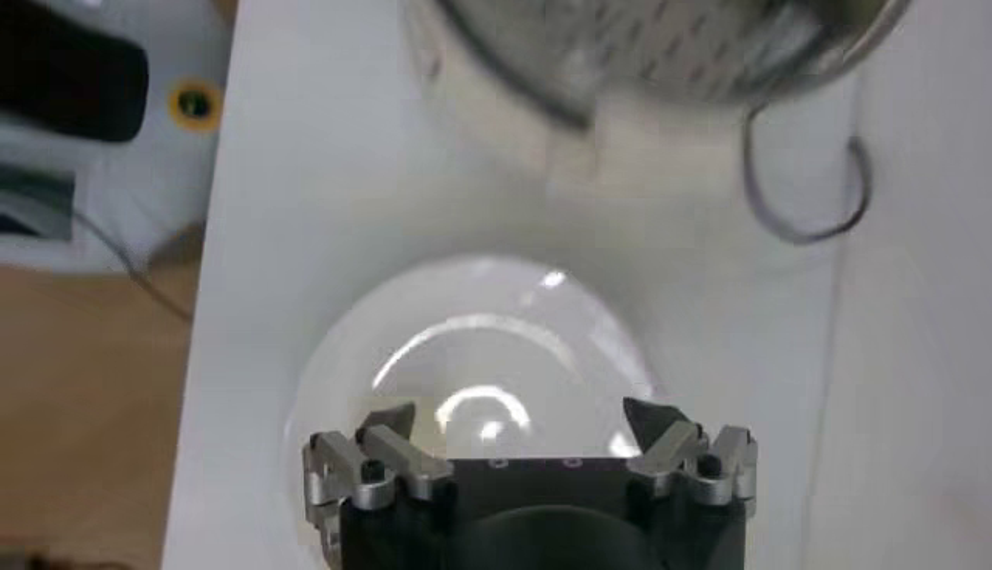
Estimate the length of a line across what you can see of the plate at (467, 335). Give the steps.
Physical span ≈ 29.0 cm
Opposite edges: (288, 428), (628, 332)
Apparent span = sqrt((628 - 288)^2 + (428 - 332)^2) = 353 px
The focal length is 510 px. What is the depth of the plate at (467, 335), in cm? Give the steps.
Depth = focal length * physical span / apparent span = 510 * 29.0 / 353 = 41.9 cm
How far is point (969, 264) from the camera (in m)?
0.46
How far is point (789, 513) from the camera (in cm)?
52.3
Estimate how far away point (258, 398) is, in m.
0.40
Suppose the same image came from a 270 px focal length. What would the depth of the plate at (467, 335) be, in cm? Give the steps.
Depth = focal length * physical span / apparent span = 270 * 29.0 / 353 = 22.2 cm
